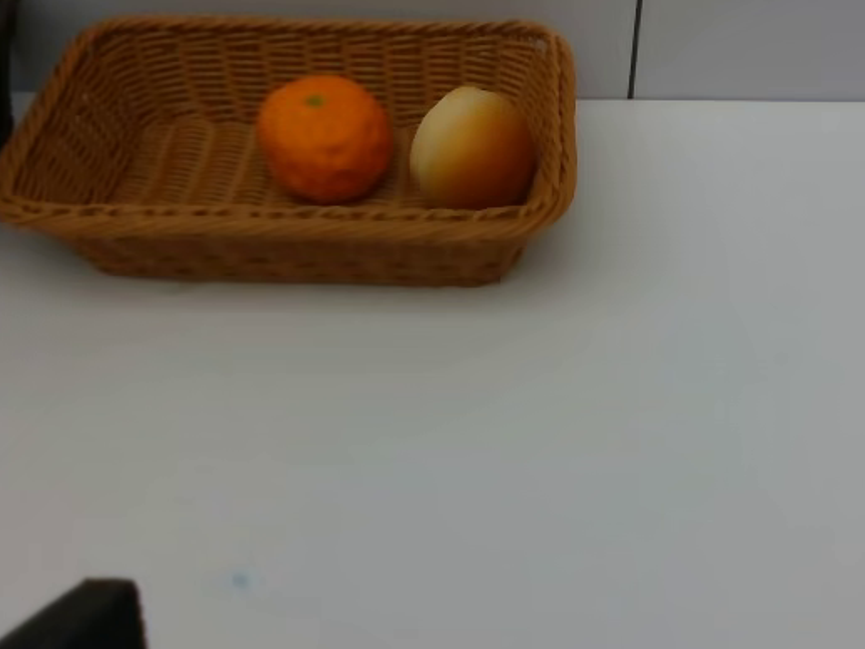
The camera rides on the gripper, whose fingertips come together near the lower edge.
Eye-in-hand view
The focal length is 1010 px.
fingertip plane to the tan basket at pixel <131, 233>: 38.3 cm
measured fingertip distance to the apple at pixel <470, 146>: 43.0 cm
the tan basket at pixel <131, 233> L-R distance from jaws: 18.2 cm left
